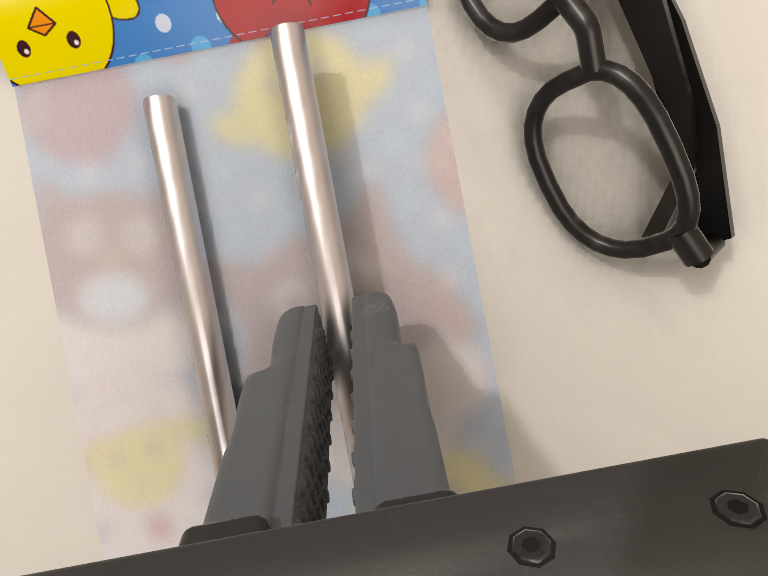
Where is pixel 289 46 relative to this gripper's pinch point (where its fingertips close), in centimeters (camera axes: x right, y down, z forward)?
(-1.4, -7.6, -0.4)

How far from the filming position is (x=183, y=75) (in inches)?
6.77

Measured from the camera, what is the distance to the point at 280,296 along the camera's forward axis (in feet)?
0.564

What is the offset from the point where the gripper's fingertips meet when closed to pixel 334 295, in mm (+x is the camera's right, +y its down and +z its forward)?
(-2, -10, -3)

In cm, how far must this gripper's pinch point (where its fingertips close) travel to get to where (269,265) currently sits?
3.6

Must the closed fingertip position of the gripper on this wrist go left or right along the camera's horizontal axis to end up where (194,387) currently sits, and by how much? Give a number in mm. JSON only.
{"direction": "left", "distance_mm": 47}

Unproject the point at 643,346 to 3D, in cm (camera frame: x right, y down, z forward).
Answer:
(7.9, 1.8, 17.0)

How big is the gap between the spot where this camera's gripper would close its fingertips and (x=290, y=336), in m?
0.023

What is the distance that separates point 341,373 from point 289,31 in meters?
0.092

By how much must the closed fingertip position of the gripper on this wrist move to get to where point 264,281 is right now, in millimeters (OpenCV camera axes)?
(-25, -14, 20)

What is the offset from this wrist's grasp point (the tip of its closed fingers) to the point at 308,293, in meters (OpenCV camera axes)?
(-0.012, -0.010, 0.020)

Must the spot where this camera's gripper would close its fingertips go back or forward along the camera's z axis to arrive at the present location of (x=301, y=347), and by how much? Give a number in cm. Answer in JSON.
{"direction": "back", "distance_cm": 2.4}

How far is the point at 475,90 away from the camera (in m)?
0.171

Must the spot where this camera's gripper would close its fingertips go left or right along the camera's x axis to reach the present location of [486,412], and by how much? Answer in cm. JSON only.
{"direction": "right", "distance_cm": 4.3}

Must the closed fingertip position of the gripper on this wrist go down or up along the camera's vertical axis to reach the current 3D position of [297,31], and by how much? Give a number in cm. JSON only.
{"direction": "up", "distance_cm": 8.1}

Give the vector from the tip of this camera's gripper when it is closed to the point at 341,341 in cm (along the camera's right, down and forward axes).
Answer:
(0.0, 0.2, -0.3)

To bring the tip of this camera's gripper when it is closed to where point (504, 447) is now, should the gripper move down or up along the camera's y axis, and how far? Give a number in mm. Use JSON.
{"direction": "down", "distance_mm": 37}

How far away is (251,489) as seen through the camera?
8.8 centimetres
